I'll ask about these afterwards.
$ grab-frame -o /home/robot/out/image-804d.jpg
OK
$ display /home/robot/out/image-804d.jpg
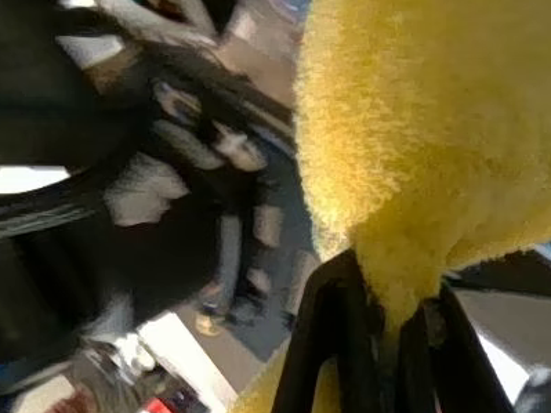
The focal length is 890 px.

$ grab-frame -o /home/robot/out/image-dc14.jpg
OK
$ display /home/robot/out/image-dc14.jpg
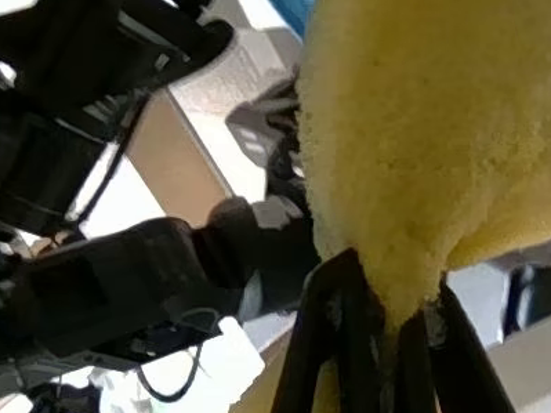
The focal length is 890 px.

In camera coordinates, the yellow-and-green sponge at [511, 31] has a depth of 4.6 in.
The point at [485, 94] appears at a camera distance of 4.6 in.
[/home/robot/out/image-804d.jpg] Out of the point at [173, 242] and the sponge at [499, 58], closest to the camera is the sponge at [499, 58].
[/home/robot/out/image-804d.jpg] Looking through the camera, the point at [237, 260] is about 18.2 in away.
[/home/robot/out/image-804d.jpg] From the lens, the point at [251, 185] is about 17.6 in away.
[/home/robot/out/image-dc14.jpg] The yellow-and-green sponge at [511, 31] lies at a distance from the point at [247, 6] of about 19.2 in.
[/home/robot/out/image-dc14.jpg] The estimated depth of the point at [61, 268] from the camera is 23.1 in.
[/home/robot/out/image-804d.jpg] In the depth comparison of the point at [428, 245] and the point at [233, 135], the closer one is the point at [428, 245].
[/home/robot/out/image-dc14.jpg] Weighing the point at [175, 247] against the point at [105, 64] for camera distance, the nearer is the point at [105, 64].
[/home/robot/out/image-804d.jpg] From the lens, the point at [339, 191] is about 4.6 in away.
